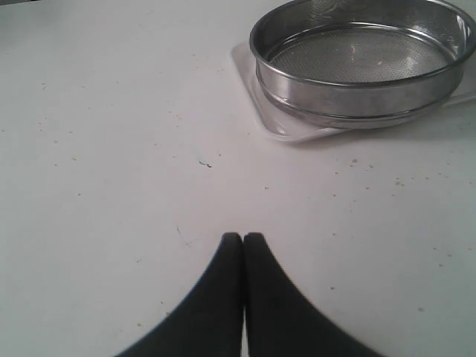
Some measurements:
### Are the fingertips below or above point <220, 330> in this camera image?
Above

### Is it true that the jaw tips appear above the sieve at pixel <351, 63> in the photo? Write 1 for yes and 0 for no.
0

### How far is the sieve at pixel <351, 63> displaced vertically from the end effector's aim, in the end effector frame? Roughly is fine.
Up: 31 mm

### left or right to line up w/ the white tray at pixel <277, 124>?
Right

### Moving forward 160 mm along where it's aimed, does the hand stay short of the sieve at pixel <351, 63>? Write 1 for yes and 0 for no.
1

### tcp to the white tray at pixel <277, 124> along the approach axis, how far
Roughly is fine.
Approximately 243 mm

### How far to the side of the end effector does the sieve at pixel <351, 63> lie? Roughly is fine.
Right: 124 mm

